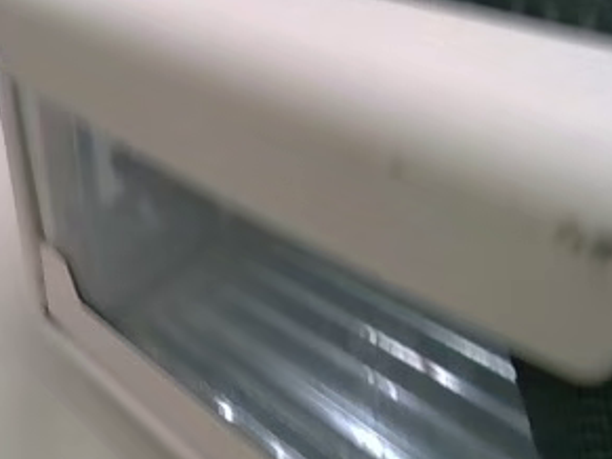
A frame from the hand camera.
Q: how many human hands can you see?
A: none in view
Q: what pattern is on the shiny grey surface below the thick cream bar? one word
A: stripes
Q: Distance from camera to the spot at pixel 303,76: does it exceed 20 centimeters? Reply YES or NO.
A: NO
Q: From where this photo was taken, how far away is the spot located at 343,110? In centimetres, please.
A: 9.3 centimeters
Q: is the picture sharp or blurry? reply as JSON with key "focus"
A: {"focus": "blurry"}
